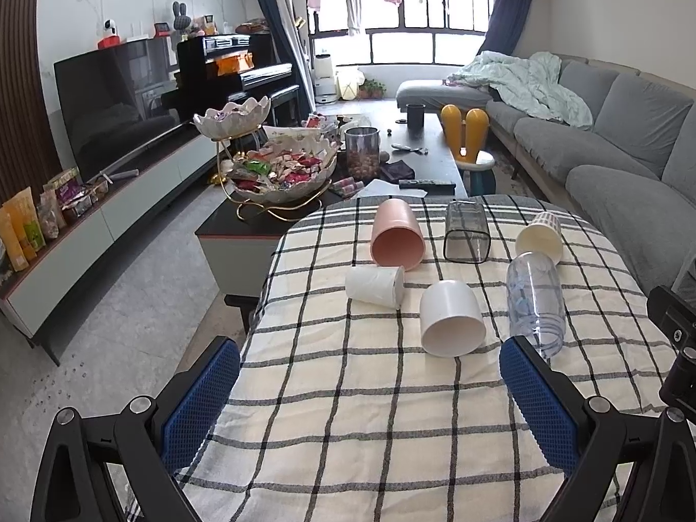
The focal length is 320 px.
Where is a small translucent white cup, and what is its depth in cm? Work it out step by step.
Position in the image: (375, 286)
Edge pixels: (373, 303), (376, 266)
Size in the image = √((376 − 373)² + (303 − 266)²) = 37 px
Physical size ≈ 4.5 cm
Depth = focal length × physical size ÷ size in the image = 320 × 4.5 ÷ 37 = 38.9 cm
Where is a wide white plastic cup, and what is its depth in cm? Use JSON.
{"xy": [450, 319], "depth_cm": 29.0}
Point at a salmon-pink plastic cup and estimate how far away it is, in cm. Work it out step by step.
Position in the image: (398, 237)
Edge pixels: (372, 229), (423, 237)
Size in the image = √((423 − 372)² + (237 − 229)²) = 52 px
Physical size ≈ 7.1 cm
Depth = focal length × physical size ÷ size in the image = 320 × 7.1 ÷ 52 = 43.7 cm
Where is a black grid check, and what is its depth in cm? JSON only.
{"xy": [373, 439], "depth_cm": 25.2}
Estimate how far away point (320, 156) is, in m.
0.822
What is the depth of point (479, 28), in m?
3.547
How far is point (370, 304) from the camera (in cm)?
39.1
